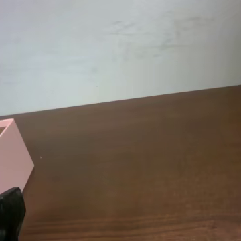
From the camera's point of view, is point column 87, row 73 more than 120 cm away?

No.

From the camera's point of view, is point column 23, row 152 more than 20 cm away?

Yes.

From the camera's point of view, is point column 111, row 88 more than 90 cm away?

No.

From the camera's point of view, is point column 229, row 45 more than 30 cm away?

Yes.

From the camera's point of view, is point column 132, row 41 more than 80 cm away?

No.

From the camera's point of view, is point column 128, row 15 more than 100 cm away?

No.

